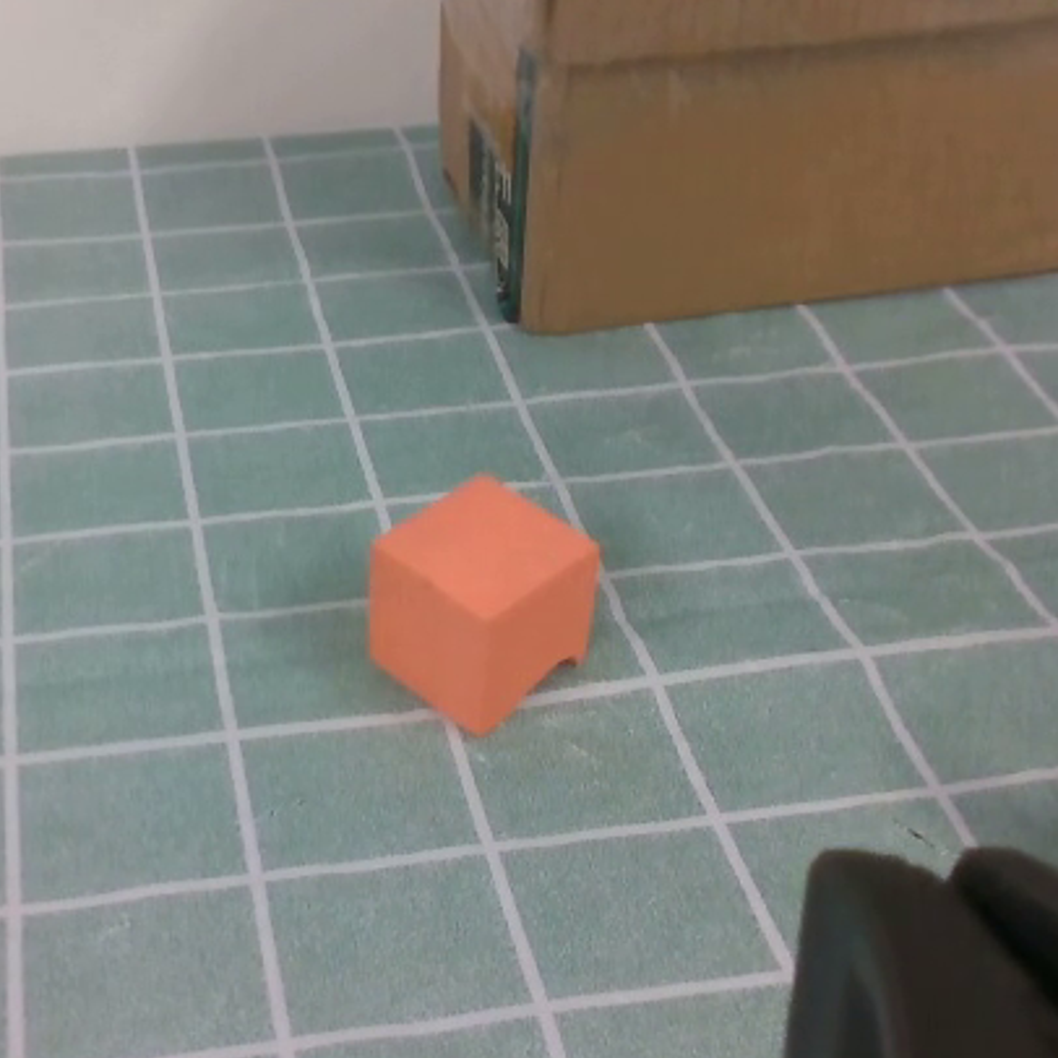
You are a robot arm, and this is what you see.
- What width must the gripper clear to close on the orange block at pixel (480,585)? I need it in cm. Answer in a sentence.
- The width across the orange block at pixel (480,585) works out to 5.0 cm.
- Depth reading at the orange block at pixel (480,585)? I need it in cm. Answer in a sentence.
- The orange block at pixel (480,585) appears at a camera distance of 33.0 cm.
